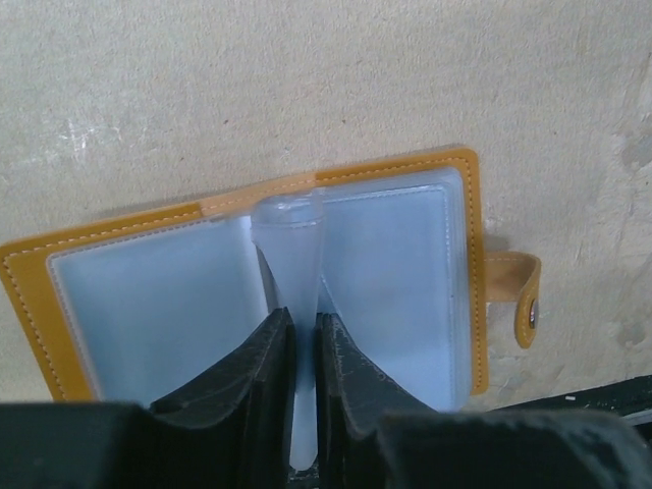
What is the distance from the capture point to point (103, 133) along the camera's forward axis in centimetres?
14.6

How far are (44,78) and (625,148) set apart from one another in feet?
0.676

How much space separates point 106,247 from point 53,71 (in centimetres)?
5.8

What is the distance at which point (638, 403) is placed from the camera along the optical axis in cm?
20.1

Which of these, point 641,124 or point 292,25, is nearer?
point 292,25

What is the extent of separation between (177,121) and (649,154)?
0.575 feet

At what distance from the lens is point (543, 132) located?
160 mm

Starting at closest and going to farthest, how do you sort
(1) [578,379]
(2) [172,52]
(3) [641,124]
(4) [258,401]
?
(4) [258,401] → (2) [172,52] → (3) [641,124] → (1) [578,379]

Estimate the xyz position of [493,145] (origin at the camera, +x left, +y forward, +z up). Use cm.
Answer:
(-6.1, 15.9, 3.6)

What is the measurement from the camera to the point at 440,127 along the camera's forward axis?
6.13 inches

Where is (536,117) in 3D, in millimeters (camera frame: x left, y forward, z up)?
(-76, 158, 46)

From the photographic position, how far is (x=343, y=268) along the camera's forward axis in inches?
5.99

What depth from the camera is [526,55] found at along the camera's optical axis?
0.151 m

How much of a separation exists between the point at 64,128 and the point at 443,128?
12.9 centimetres

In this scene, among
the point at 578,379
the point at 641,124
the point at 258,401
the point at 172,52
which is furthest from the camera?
the point at 578,379

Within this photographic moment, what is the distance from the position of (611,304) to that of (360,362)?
144 mm

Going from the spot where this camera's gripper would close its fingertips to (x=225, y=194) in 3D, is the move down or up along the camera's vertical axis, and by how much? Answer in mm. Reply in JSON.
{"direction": "up", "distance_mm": 43}

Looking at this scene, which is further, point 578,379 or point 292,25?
point 578,379

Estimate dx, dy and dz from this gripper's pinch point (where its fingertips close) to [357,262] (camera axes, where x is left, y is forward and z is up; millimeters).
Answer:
(-18, 4, 19)

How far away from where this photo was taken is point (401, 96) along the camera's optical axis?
5.96 inches

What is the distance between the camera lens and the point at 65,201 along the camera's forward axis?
0.497 feet

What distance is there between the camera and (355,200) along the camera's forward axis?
0.146 metres

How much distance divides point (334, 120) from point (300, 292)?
2.38 inches

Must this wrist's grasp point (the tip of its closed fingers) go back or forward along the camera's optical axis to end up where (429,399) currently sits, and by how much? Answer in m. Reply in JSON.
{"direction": "forward", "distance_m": 0.028}

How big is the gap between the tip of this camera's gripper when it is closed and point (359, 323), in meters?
0.022

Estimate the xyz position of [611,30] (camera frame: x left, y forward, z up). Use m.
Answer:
(-0.100, 0.151, 0.075)

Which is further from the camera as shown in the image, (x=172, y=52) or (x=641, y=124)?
(x=641, y=124)
